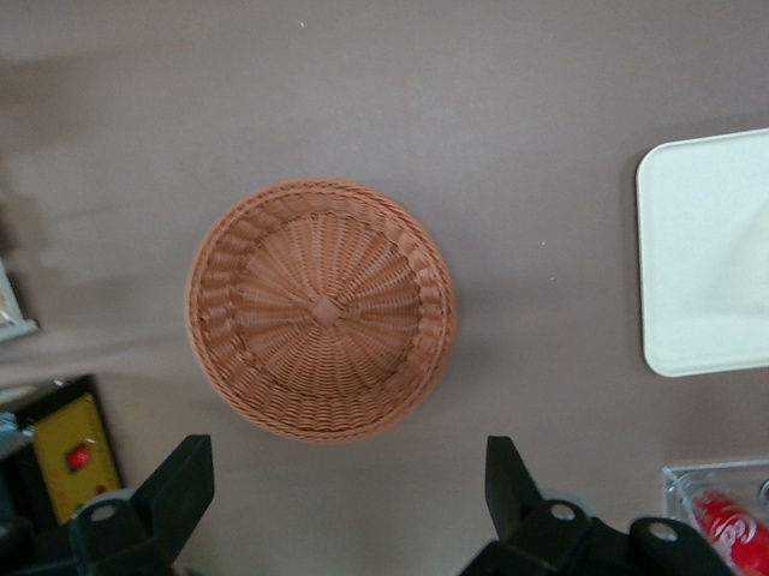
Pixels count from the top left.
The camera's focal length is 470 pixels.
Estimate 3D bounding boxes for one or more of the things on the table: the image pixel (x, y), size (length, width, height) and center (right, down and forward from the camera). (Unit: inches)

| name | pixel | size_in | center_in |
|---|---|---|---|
| round wicker basket | [320, 310] | [11.1, 11.0, 2.3] | [-2.6, 1.0, 20.8] |

